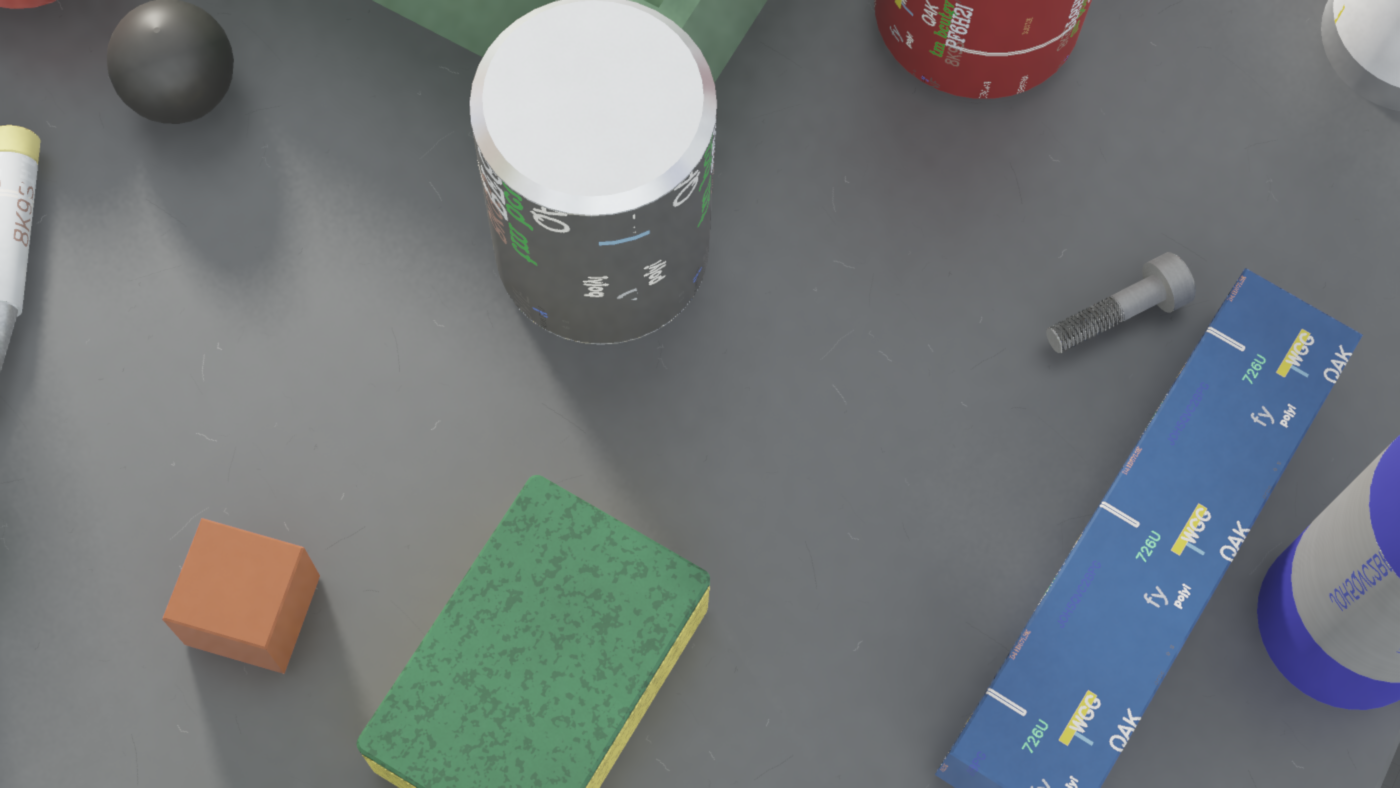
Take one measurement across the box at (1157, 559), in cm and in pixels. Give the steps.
Actual size ≈ 4.4 cm
Edges: (1090, 519), (1212, 593)
Size in the image = √((1212 − 1090)² + (593 − 519)²) = 143 px
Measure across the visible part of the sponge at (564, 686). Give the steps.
Actual size ≈ 6.9 cm
Edges: (441, 611), (634, 729)
Size in the image = √((634 − 441)² + (729 − 611)²) = 226 px
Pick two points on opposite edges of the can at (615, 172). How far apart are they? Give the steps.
Actual size ≈ 7.0 cm
Edges: (480, 172), (712, 172)
Size in the image = 712 − 480 = 232 px
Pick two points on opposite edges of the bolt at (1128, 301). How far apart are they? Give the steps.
Actual size ≈ 5.4 cm
Edges: (1049, 341), (1189, 271)
Size in the image = √((1189 − 1049)² + (341 − 271)²) = 157 px
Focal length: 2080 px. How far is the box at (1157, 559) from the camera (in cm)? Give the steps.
Depth = focal length × actual size / size in the image = 2080 × 4.4 / 143 = 64.0 cm
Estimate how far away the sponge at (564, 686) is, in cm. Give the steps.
Depth = focal length × actual size / size in the image = 2080 × 6.9 / 226 = 63.5 cm
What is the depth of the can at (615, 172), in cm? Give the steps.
Depth = focal length × actual size / size in the image = 2080 × 7.0 / 232 = 62.8 cm
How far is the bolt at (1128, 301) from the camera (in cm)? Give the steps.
Depth = focal length × actual size / size in the image = 2080 × 5.4 / 157 = 71.5 cm
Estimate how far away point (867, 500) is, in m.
0.693
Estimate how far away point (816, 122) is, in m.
0.743
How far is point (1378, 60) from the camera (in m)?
0.729
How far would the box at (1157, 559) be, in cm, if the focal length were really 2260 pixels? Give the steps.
Depth = focal length × actual size / size in the image = 2260 × 4.4 / 143 = 69.5 cm
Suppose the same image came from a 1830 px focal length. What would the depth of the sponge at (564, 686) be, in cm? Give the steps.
Depth = focal length × actual size / size in the image = 1830 × 6.9 / 226 = 55.9 cm
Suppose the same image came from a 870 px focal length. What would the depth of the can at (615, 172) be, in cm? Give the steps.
Depth = focal length × actual size / size in the image = 870 × 7.0 / 232 = 26.2 cm
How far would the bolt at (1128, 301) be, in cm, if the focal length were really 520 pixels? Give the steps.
Depth = focal length × actual size / size in the image = 520 × 5.4 / 157 = 17.9 cm
